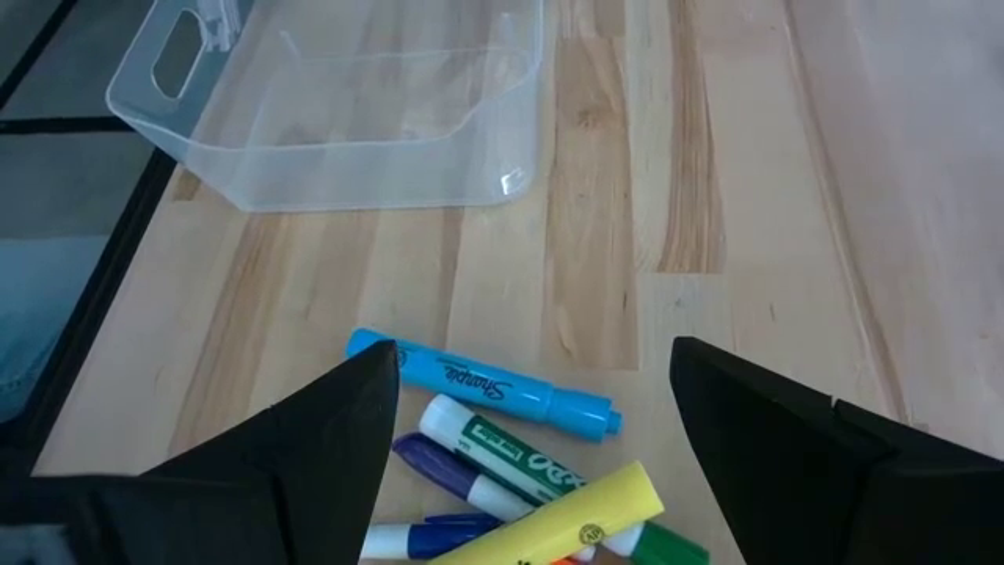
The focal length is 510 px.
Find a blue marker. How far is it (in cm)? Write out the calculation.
Position in the image: (472, 382)
Endpoints: (348, 341), (621, 426)
Size in the image = √((621 - 348)² + (426 - 341)²) = 286 px
Actual size ≈ 12.1 cm
Distance = focal length · actual size / size in the image = 510 · 12.1 / 286 = 21.6 cm
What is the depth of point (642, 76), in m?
0.302
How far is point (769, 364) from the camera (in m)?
0.216
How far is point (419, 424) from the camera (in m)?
0.220
